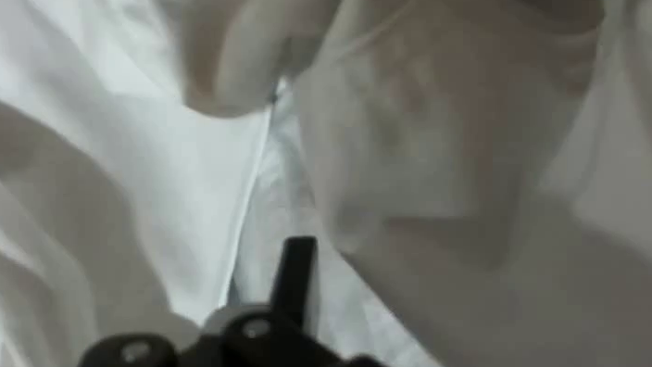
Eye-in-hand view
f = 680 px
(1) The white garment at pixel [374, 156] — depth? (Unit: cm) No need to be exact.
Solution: 14 cm
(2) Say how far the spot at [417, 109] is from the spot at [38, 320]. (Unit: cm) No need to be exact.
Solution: 9 cm
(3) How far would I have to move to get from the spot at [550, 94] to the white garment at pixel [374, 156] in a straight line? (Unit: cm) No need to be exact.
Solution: 4 cm
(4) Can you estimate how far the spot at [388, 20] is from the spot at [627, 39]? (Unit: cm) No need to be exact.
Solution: 5 cm
